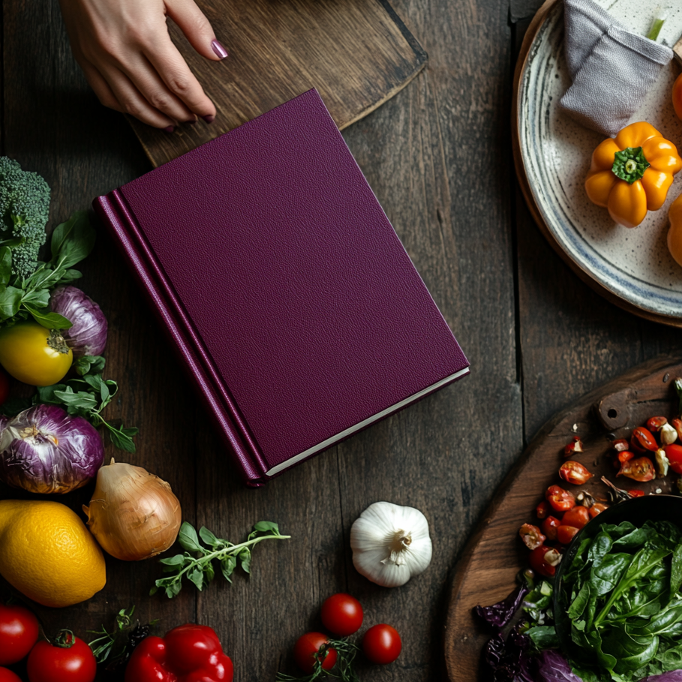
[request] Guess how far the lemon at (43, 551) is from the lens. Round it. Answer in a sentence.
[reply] Looking through the camera, the lemon at (43, 551) is about 66 cm away.
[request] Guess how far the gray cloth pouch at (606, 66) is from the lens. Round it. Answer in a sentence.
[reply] Looking through the camera, the gray cloth pouch at (606, 66) is about 70 cm away.
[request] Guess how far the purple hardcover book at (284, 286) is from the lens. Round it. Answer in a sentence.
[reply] Looking through the camera, the purple hardcover book at (284, 286) is about 69 cm away.
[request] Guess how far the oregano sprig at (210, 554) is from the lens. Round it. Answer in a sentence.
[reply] Looking through the camera, the oregano sprig at (210, 554) is about 70 cm away.
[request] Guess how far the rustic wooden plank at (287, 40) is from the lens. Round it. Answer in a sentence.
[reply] Looking through the camera, the rustic wooden plank at (287, 40) is about 71 cm away.
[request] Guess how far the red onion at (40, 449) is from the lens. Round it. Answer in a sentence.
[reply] Looking through the camera, the red onion at (40, 449) is about 67 cm away.
